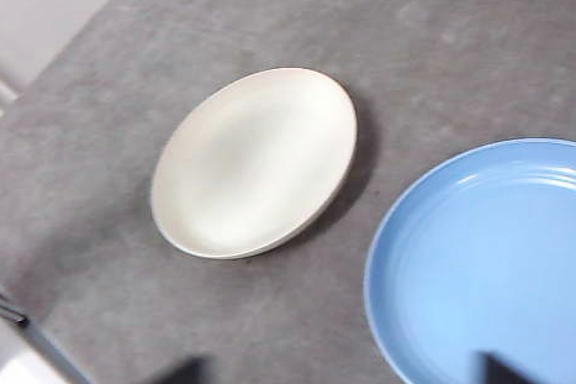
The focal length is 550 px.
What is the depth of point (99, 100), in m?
0.663
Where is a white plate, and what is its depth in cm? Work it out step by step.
Pixel: (257, 162)
Opposite edges: (174, 245), (337, 82)
Size in the image = sqrt((337 - 174)^2 + (245 - 82)^2) = 231 px
True size ≈ 20.1 cm
Distance from the camera = focal length * true size / size in the image = 550 * 20.1 / 231 = 47.9 cm
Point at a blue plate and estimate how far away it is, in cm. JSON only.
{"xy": [533, 274], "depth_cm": 36.7}
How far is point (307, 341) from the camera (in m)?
0.410
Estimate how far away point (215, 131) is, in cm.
54.7
